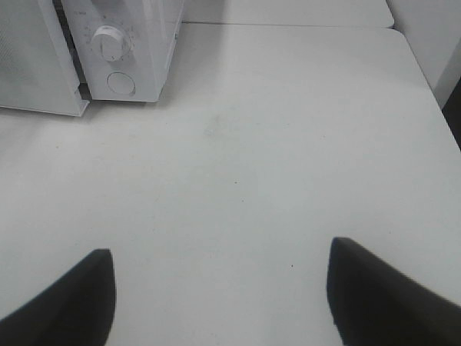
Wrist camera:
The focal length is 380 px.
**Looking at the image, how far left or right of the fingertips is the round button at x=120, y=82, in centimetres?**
11.4cm to the left

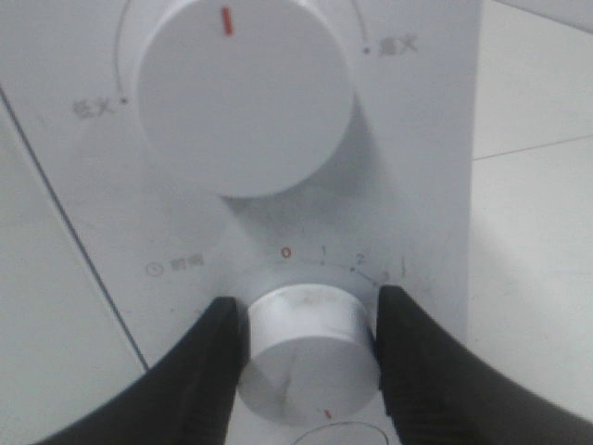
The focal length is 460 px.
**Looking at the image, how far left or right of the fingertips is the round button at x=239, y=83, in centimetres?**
1.0cm to the left

